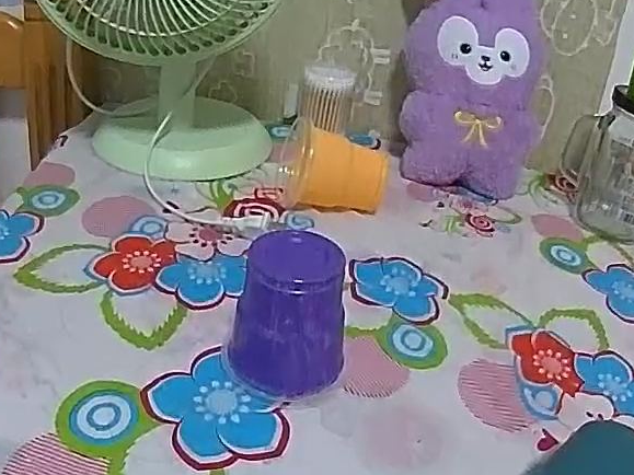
Prompt: If a second camera were placed far out along the first camera's view direction, facing back at it, which object would it see as closer, the orange cup near [341, 173] or the purple cup near [288, 315]?
Response: the orange cup

Prompt: To get the purple plush toy centred in the shot as soon as possible, should the camera turn right or left?
Response: right

Prompt: The purple plush toy sits toward which compass direction, west or east, if this photo was taken with the camera level and looking north?
Response: east

Prompt: Which of the purple plush toy or the purple cup near [288, 315] would throw a shadow covering more area if both stood equally far from a single light?
Response: the purple plush toy

